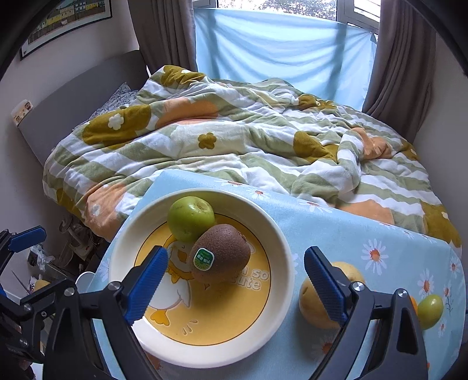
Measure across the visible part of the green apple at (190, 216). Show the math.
Real size ~ 5.2 cm
Endpoints: (172, 233), (207, 202)
Size in the image = sqrt((207 - 172)**2 + (233 - 202)**2) = 47 px
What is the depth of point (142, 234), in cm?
20.4
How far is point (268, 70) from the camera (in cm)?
105.0
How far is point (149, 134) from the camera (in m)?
0.65
